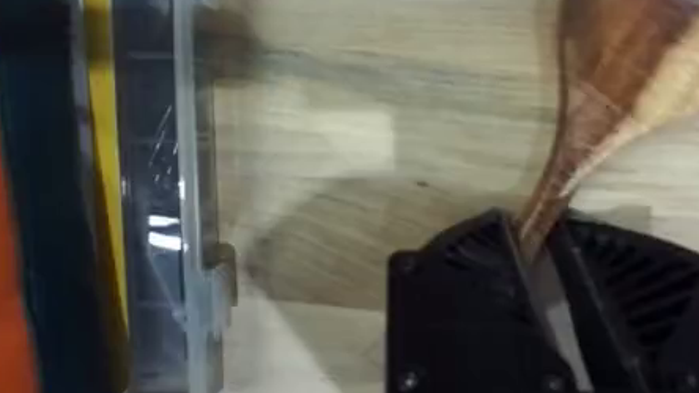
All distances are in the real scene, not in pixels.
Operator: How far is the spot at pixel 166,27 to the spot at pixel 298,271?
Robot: 9.2 centimetres
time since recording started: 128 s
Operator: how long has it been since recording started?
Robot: it's been 128 seconds.
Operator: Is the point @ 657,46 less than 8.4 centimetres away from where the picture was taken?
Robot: no
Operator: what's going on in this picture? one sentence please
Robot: a black gripper is holding a brown, shiny object with a narrow end over a light wood-grain surface, with a clear plastic case off to the left.
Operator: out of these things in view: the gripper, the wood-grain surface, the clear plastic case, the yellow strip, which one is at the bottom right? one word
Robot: gripper
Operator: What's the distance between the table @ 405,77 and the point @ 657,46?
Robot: 8.5 centimetres
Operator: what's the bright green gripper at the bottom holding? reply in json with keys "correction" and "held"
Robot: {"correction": "the gripper is black, not bright green", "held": "a brown, shiny object with a narrow end"}
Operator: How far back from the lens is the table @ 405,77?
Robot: 20.1 centimetres
